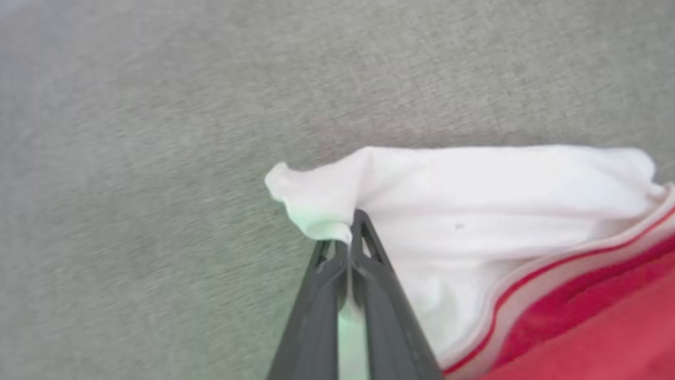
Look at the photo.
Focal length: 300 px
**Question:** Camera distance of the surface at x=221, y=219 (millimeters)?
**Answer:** 165mm

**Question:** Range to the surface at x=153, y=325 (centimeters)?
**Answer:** 16.9cm

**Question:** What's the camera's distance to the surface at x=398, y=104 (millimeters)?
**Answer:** 153mm

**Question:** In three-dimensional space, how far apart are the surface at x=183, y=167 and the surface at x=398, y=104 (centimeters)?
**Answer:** 12.5cm

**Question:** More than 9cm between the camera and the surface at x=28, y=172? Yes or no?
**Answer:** yes

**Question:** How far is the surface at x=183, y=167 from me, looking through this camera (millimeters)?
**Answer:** 172mm

